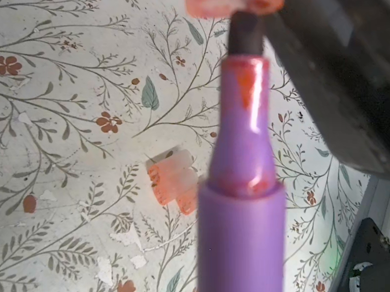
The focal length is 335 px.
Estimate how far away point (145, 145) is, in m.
0.277
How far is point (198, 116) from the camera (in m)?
0.329
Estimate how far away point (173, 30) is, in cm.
35.8
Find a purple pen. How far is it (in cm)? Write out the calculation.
Position in the image: (241, 244)
Edge pixels: (198, 219), (285, 219)
Apparent size = 285 − 198 = 87 px
Real size ≈ 1.4 cm
Depth = focal length × real size ÷ apparent size = 335 × 1.4 ÷ 87 = 5.4 cm
